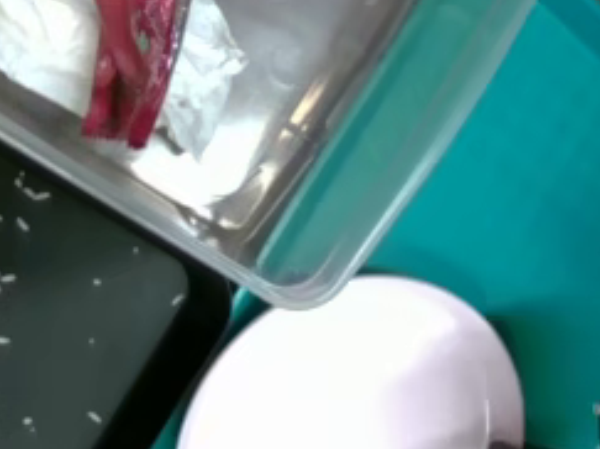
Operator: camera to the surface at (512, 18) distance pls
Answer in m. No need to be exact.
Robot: Roughly 0.29 m
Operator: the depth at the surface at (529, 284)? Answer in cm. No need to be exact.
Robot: Roughly 43 cm
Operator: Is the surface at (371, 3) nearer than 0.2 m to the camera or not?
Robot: No
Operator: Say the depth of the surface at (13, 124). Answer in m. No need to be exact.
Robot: Roughly 0.29 m
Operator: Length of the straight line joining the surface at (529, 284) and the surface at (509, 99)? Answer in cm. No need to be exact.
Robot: Roughly 10 cm
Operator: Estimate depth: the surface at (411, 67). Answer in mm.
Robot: Roughly 352 mm
